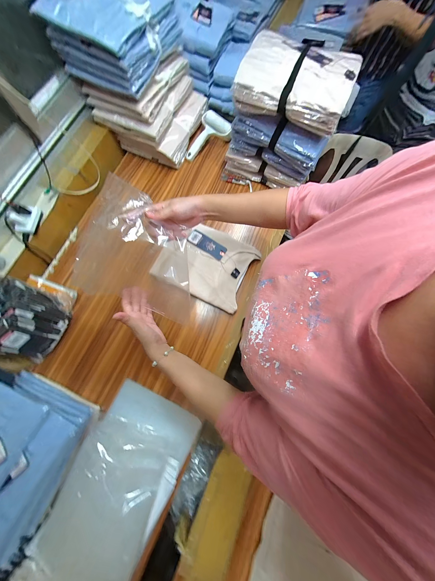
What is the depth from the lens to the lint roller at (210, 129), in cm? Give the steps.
Edge pixels: (212, 110), (190, 161)
Real size across the line of sight ≈ 19.4 cm
Apparent size = √((212 - 190)² + (161 - 110)²) = 56 px
Focal length ≈ 180 px
Depth = focal length · real size / apparent size = 180 · 19.4 / 56 = 62.4 cm
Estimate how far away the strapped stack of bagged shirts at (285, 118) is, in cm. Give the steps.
Edge pixels: (317, 40), (268, 186)
Real size across the line of sight ≈ 37.6 cm
Apparent size = √((317 - 268)² + (186 - 40)²) = 154 px
Depth = focal length · real size / apparent size = 180 · 37.6 / 154 = 43.9 cm
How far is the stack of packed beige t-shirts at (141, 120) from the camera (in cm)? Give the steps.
Edge pixels: (109, 129), (207, 98)
Real size across the line of sight ≈ 32.3 cm
Apparent size = √((207 - 109)² + (129 - 98)²) = 103 px
Depth = focal length · real size / apparent size = 180 · 32.3 / 103 = 56.4 cm
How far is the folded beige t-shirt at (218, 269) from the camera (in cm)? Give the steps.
Edge pixels: (192, 228), (259, 260)
Real size across the line of sight ≈ 22.4 cm
Apparent size = √((259 - 192)² + (260 - 228)²) = 74 px
Depth = focal length · real size / apparent size = 180 · 22.4 / 74 = 54.5 cm
